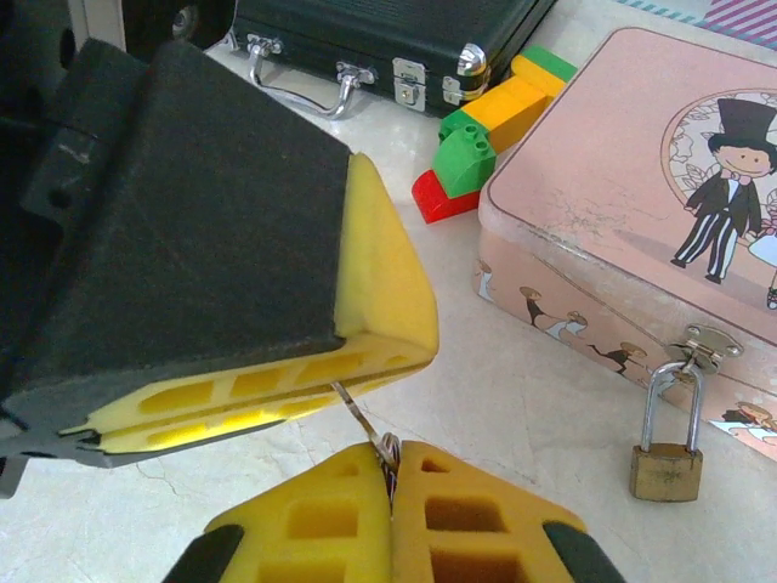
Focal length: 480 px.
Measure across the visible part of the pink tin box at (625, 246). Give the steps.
Real span ≈ 21.2 cm
Edges: (625, 28), (625, 377)
Span in the image = 377 - 28 = 349 px
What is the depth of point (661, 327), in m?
0.218
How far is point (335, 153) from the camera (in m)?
0.078
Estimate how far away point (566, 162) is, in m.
0.244
